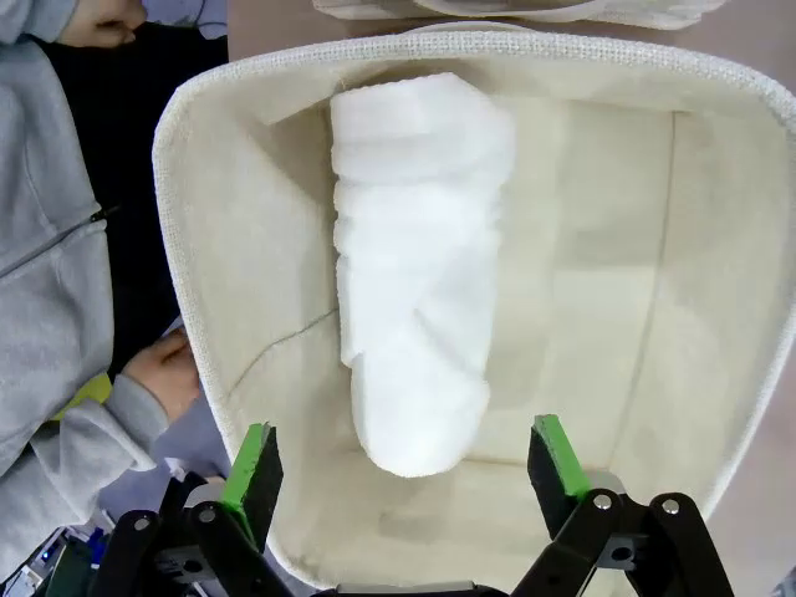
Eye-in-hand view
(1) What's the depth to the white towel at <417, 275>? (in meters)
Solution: 0.197 m
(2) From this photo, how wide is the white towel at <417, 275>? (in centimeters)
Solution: 7.6 cm
